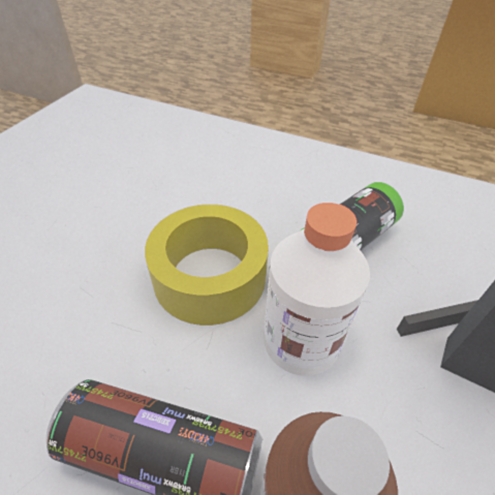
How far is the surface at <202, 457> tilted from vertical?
around 81 deg
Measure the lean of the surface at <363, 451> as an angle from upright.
around 90 deg
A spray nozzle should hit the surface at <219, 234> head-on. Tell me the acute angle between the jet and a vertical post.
around 90 deg
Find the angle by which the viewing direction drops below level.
around 47 deg
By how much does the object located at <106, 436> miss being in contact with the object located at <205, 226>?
around 0.080 m
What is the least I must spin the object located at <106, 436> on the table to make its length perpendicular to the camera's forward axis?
around 16 deg
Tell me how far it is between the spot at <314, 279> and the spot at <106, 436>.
around 0.161 m
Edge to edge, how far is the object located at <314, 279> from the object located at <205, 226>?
around 0.020 m
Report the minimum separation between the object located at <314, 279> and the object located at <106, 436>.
around 0.061 m
